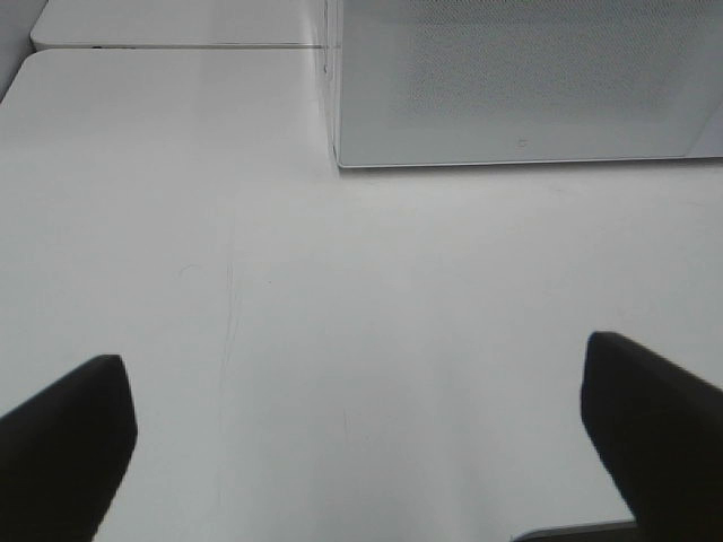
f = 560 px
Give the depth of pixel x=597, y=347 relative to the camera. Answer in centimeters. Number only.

11.5

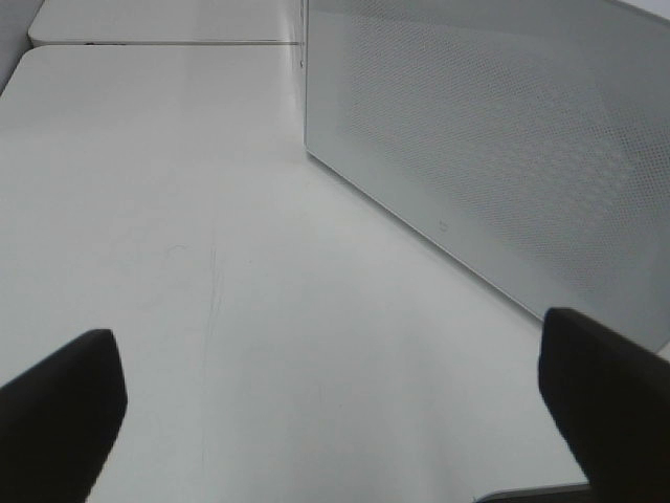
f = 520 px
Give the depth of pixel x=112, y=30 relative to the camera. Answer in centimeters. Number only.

69.0

